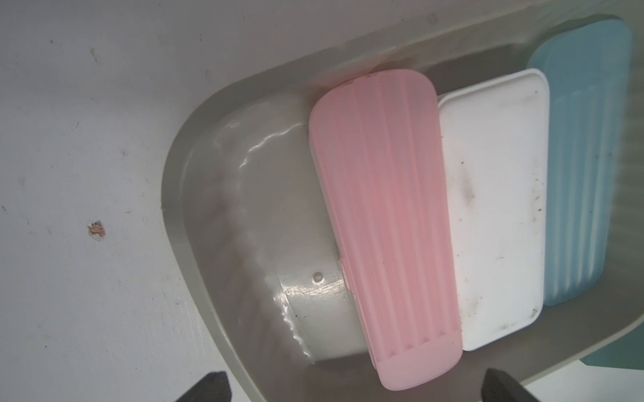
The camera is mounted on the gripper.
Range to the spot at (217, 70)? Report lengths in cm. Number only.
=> 17.3
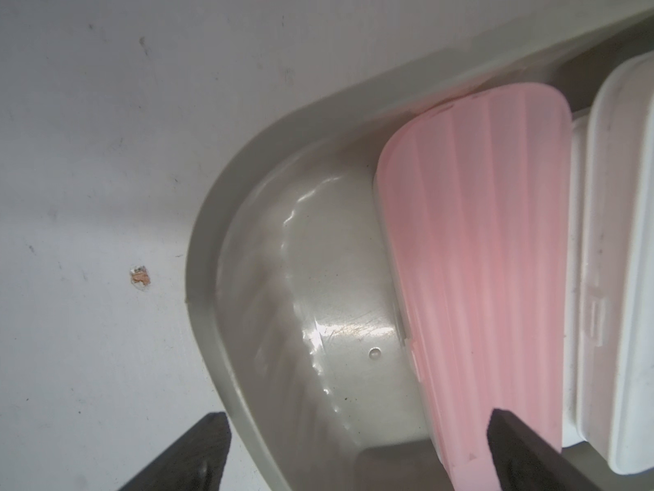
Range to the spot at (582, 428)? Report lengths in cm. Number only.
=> 15.7
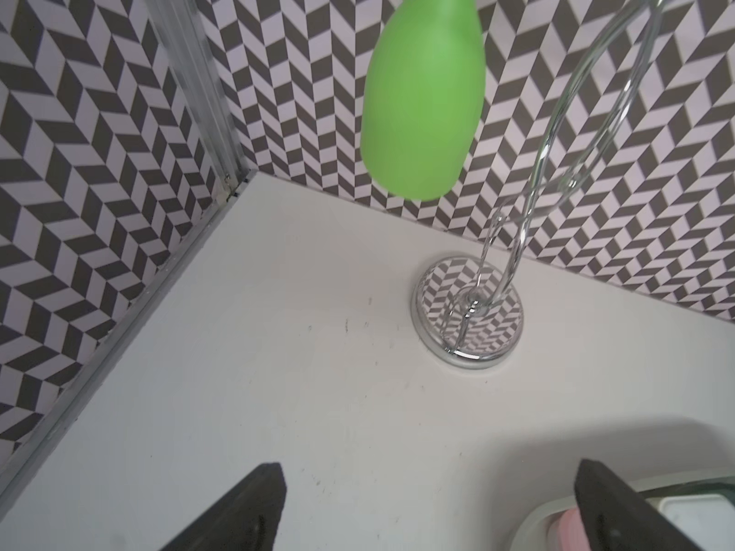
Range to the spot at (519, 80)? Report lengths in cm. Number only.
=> 30.5
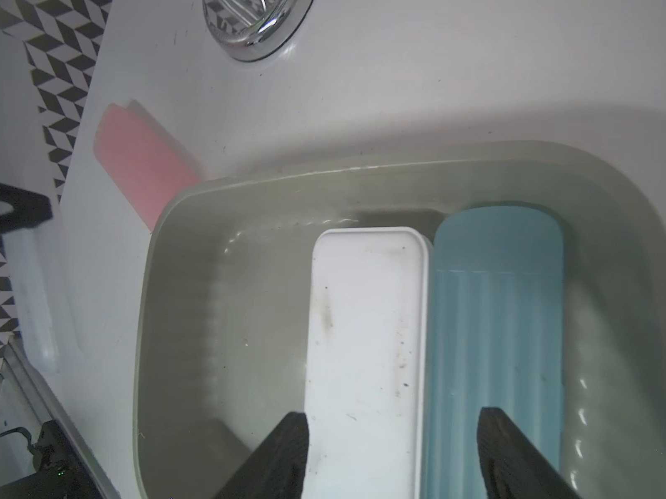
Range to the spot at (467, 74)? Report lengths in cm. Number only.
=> 19.7
